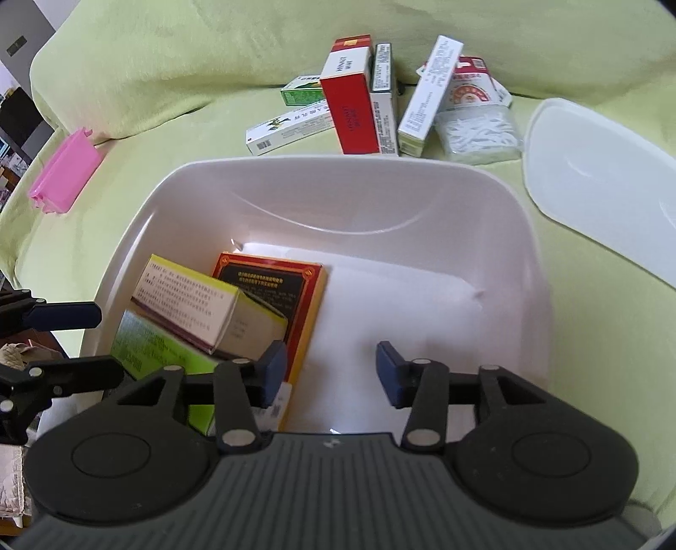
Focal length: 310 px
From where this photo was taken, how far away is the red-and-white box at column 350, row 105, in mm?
285 mm or so.
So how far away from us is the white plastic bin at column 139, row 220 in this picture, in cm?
22.8 cm, roughly.
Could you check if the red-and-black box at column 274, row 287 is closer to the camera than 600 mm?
Yes.
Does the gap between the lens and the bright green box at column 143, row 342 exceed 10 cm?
Yes.
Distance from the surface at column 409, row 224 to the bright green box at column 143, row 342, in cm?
19.8 cm or so.
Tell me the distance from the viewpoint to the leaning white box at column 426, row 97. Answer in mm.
248 mm, roughly.
